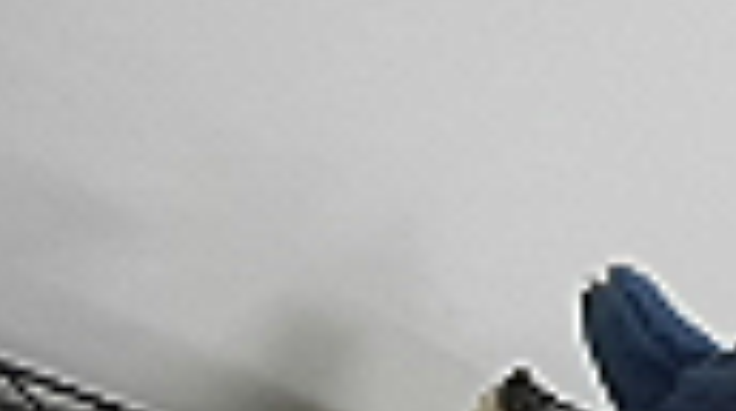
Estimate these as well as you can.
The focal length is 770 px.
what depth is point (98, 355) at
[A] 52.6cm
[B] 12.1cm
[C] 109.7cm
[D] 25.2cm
[A]
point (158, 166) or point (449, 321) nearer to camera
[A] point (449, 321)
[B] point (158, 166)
[B]
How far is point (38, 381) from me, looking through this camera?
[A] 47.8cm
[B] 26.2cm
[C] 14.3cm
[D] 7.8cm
[A]
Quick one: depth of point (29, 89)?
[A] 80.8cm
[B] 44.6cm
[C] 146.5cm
[B]
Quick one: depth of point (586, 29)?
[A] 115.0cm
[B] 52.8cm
[B]
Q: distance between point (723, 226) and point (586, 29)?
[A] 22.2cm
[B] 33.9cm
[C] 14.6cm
[A]
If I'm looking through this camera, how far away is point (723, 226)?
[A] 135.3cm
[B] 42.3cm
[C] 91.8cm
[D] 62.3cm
[D]
